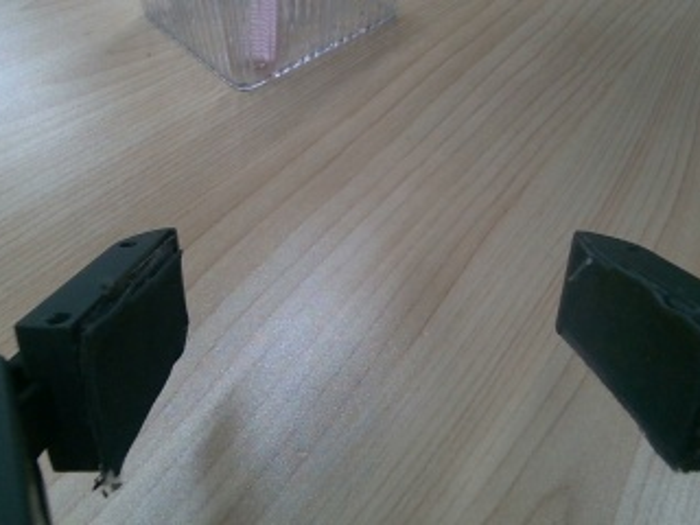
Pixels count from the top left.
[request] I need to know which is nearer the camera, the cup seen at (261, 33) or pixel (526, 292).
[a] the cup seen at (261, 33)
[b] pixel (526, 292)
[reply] [b]
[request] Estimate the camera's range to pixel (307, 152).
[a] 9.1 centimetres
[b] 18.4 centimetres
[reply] [b]
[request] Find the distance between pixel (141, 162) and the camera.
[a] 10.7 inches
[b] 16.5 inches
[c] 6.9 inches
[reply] [c]
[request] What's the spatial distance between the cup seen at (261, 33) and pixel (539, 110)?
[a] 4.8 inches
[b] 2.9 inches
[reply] [a]
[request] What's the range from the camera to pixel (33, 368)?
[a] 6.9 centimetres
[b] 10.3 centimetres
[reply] [a]
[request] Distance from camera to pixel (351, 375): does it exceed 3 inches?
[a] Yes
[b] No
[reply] [a]
